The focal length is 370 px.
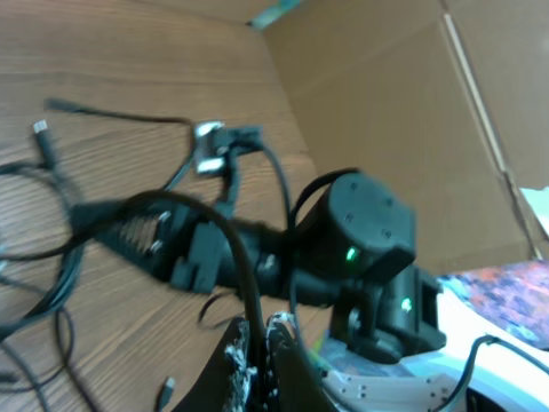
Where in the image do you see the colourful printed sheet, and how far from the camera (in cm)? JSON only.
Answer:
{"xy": [538, 300], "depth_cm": 90.4}

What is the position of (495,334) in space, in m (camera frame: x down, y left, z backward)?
(0.117, -0.202, -0.342)

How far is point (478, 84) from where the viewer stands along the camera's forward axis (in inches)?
33.15

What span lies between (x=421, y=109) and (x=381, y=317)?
0.77 m

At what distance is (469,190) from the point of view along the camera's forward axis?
0.91 m

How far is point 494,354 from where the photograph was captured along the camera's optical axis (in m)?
0.33

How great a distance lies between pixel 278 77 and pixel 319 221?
92.1cm

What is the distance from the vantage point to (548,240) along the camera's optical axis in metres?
0.85

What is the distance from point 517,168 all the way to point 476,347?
683 millimetres

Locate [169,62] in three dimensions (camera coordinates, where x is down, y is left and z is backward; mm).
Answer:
(-288, 210, -738)

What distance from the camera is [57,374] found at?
1.421ft

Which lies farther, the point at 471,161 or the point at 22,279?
the point at 471,161

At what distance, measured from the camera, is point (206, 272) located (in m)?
0.23

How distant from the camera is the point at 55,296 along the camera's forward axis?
17.90 inches

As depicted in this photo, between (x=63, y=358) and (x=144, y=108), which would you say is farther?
(x=144, y=108)

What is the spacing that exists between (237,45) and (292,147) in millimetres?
298

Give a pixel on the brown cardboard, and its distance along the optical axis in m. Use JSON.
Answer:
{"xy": [389, 109], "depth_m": 0.953}

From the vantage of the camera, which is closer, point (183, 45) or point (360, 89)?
point (183, 45)

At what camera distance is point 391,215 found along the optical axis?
0.24 metres
